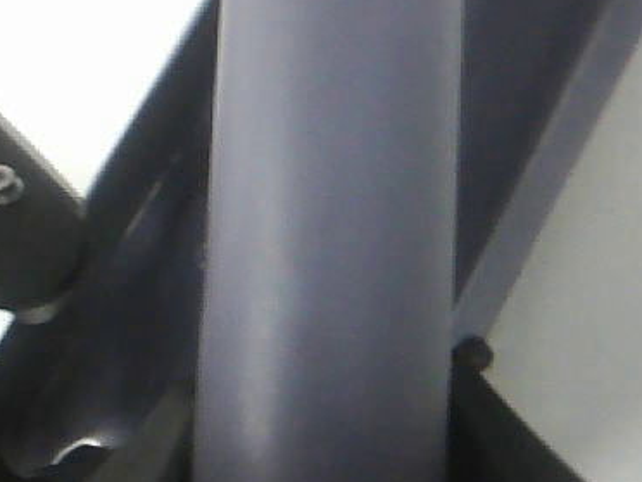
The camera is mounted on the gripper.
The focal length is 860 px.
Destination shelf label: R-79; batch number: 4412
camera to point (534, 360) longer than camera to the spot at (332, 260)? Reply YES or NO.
YES
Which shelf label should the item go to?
R-79
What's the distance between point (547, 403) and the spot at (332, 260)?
10.1 centimeters
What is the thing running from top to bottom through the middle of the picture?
A smooth, grey, bar-like object
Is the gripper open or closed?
It isn't clear from this photo whether the gripper is open or closed.
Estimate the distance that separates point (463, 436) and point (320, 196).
3.5 centimeters
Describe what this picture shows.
A blurry close-up of a smooth grey bar-like object running from top to bottom through the middle, with dark parts behind it and pale surfaces on both sides.
